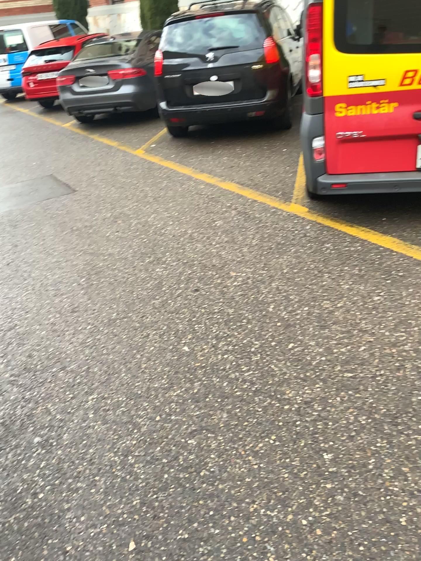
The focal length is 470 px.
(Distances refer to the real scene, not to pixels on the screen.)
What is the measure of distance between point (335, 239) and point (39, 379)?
2.19 metres

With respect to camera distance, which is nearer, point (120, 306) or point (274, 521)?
point (274, 521)

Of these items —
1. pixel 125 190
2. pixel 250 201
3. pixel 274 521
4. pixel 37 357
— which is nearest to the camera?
pixel 274 521

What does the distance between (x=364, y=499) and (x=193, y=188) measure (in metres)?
3.61

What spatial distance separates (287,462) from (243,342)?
78cm

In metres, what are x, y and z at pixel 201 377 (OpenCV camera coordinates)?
(-0.04, 0.50, 2.25)

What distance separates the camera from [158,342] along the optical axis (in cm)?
253

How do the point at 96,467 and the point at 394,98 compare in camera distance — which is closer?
the point at 96,467

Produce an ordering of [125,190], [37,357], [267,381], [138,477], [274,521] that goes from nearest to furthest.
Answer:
[274,521] < [138,477] < [267,381] < [37,357] < [125,190]

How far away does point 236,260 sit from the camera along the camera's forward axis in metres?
3.26

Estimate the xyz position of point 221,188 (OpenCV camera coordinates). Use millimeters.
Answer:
(118, -853, 4621)

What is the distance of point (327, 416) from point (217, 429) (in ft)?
1.51

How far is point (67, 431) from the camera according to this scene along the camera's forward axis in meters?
2.04

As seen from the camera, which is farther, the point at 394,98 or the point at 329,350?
the point at 394,98

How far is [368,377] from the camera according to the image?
2.11m

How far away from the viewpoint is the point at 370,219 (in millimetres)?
3605

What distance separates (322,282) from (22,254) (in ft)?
7.91

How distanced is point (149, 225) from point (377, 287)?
2027mm

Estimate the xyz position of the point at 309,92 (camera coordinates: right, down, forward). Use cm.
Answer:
(67, -122, 311)

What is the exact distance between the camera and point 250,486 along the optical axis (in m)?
1.70

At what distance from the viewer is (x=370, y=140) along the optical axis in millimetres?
3211

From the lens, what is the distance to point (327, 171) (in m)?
3.33

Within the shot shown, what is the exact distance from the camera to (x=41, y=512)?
1711mm
